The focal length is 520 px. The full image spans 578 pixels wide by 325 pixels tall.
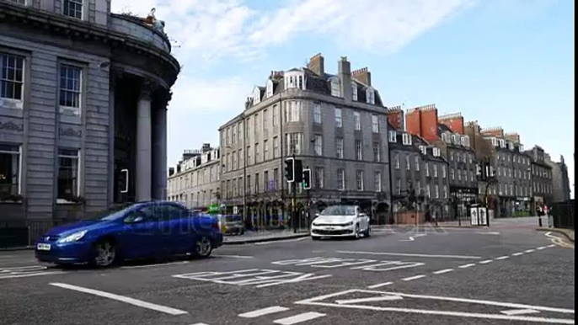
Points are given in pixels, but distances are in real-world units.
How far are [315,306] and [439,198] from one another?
6848cm

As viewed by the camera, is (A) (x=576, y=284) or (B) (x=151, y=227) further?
(B) (x=151, y=227)

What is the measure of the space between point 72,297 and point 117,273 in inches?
124

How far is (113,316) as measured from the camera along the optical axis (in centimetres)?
611

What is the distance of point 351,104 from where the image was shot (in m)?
59.2

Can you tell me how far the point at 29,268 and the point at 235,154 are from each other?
54064 millimetres

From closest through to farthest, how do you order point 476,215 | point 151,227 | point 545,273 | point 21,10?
point 545,273 → point 151,227 → point 21,10 → point 476,215

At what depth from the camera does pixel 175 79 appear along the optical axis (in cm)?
3494

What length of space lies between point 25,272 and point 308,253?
768 centimetres

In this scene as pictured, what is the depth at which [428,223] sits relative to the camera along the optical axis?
174 feet

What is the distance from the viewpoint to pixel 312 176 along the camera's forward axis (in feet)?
177

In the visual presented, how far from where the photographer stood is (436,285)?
334 inches

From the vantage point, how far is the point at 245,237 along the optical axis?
1084 inches

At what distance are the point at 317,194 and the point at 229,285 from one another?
45328 mm

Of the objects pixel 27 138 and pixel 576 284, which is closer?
pixel 576 284

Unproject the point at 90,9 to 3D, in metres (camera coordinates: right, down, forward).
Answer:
(-10.10, -7.79, 26.25)

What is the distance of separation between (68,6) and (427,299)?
24.6m

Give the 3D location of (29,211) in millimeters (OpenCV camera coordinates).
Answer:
(-11637, 2214, 23156)

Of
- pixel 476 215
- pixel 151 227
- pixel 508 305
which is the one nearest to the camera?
pixel 508 305

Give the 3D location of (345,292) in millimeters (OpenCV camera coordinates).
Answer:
(841, 1954, 7738)

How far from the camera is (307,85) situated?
183 feet

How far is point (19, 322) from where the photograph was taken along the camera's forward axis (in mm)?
5852

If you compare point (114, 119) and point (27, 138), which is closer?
point (27, 138)
